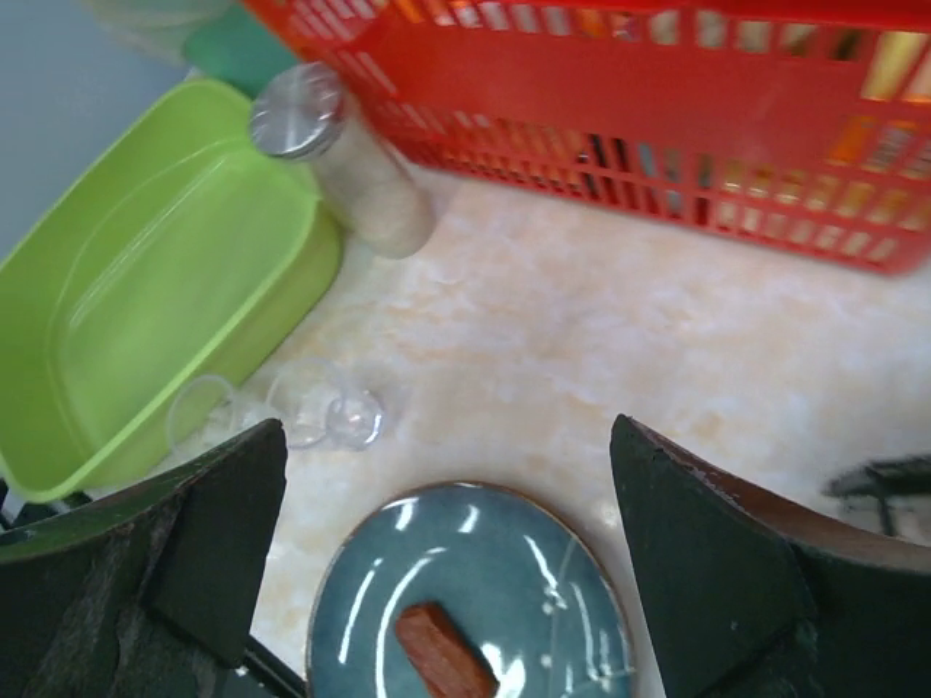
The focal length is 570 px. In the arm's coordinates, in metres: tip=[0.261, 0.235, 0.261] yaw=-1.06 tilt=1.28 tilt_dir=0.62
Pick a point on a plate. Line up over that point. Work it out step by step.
Plate: pixel (473, 548)
Where the gripper would land: (592, 521)
Gap right in the image: about -0.076 m
Gap up in the image: about -0.016 m
Image right, in the arm's axes = (cos(yaw), sin(yaw)) = (cos(-1.06), sin(-1.06)) = (0.489, -0.872)
Image up, in the arm's axes = (-sin(yaw), cos(yaw)) = (0.872, 0.489)
Move = gap right * image right + gap up * image up = -0.076 * (0.489, -0.872) + (-0.016) * (0.872, 0.489) = (-0.051, 0.058) m
New position = tip + move = (0.261, 0.235) + (-0.051, 0.058) = (0.210, 0.293) m
Distance to move = sqrt((-0.051)^2 + 0.058^2) = 0.077 m
Lined up before the move (within 0.02 m)? 0.077 >= 0.02, so no
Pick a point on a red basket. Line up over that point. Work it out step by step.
Red basket: pixel (761, 122)
Where the gripper would land: (592, 521)
Gap right in the image: about 0.111 m
Gap up in the image: about 0.152 m
Image right, in the arm's axes = (cos(yaw), sin(yaw)) = (cos(-1.06), sin(-1.06)) = (0.489, -0.872)
Image up, in the arm's axes = (-sin(yaw), cos(yaw)) = (0.872, 0.489)
Move = gap right * image right + gap up * image up = 0.111 * (0.489, -0.872) + 0.152 * (0.872, 0.489) = (0.187, -0.022) m
New position = tip + move = (0.261, 0.235) + (0.187, -0.022) = (0.448, 0.213) m
Distance to move = sqrt(0.187^2 + (-0.022)^2) = 0.188 m
Lined up before the move (within 0.02 m)? 0.188 >= 0.02, so no
